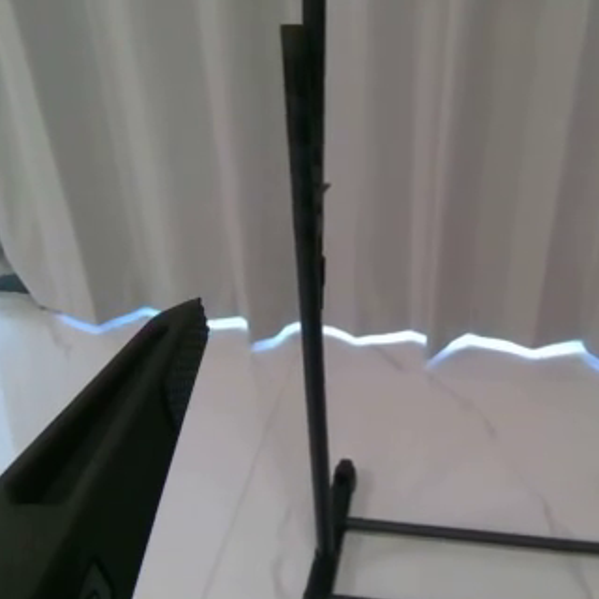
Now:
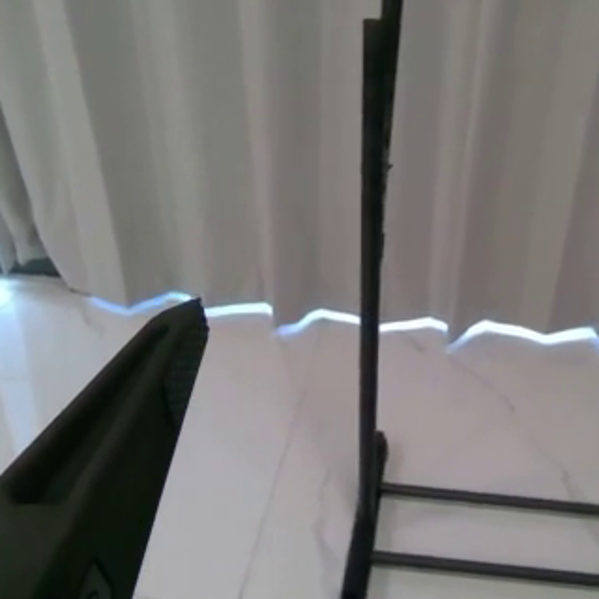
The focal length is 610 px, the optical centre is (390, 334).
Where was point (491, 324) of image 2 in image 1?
[474, 338]
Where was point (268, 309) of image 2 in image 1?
[243, 324]
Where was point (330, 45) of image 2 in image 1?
hidden
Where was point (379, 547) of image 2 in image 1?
[338, 590]
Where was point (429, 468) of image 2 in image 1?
[400, 500]
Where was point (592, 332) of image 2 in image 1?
[581, 346]
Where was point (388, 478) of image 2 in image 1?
[354, 511]
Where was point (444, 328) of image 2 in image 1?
[424, 342]
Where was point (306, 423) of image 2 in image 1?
[272, 450]
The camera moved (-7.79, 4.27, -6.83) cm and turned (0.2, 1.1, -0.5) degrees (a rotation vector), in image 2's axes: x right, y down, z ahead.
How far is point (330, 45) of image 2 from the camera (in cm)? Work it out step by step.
In image 1: hidden, so can't triangulate
Depth by eye ≈ 121.2 cm
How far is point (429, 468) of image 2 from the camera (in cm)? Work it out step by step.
In image 1: (400, 500)
Lens distortion: small
Corrected for the turn = (400, 500) rotated by (-0.2, -1.1, 0.5) degrees = (387, 502)
Shift in x = 387 - 429 = -42 px
Pixels from centre = 387 - 390 = -3 px
Depth = (focal length × move right - pixels from centre × move ahead) / shift = (610 × (-7.79) - (-3) × (-6.83)) / (-42) = (-4751.9 - 20.49) / (-42) = -4772.39 / (-42) = 113.6 cm
